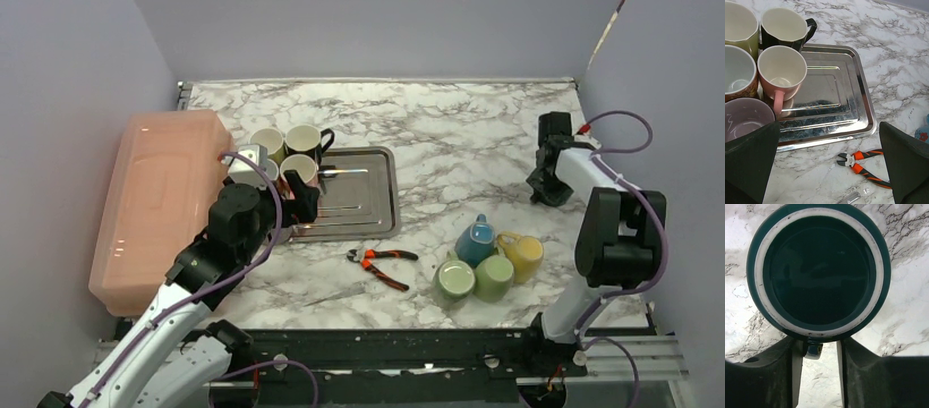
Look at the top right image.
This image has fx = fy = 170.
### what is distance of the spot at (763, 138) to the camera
0.119 meters

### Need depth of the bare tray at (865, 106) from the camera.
0.438 meters

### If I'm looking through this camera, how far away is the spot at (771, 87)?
0.281 meters

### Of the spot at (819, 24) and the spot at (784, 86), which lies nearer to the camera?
the spot at (784, 86)

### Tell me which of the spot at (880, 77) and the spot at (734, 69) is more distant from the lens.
the spot at (880, 77)

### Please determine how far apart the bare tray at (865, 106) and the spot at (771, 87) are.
0.251 meters

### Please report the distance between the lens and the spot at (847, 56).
0.479 meters

